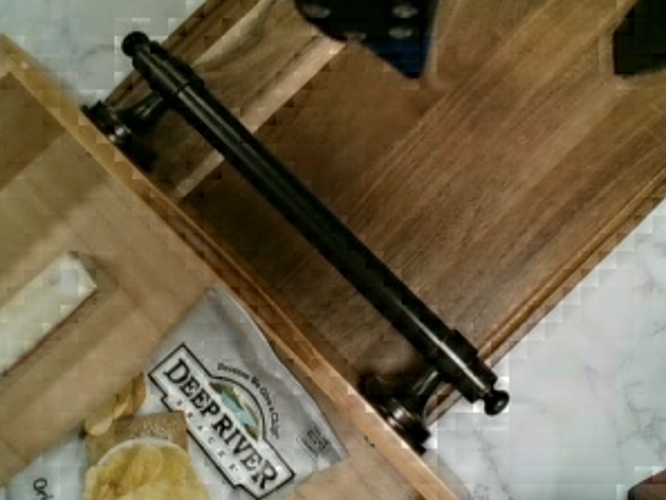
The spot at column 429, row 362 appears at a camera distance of 37.5 centimeters.
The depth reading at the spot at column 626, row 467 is 43.6 centimeters.
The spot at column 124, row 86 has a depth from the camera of 47.6 centimeters.
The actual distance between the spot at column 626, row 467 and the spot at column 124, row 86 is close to 41.4 centimeters.
